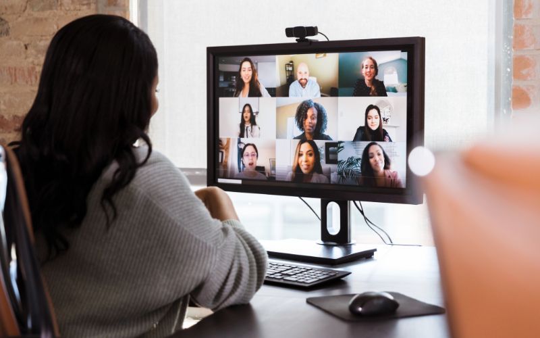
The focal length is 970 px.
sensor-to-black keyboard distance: 2.11 meters
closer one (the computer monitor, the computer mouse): The computer mouse
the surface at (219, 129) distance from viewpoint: 2.49 meters
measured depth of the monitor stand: 2.46 meters
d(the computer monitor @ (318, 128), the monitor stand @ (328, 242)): 0.30 meters
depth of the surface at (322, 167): 2.36 meters
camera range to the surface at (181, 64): 3.08 meters
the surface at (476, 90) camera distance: 2.77 meters
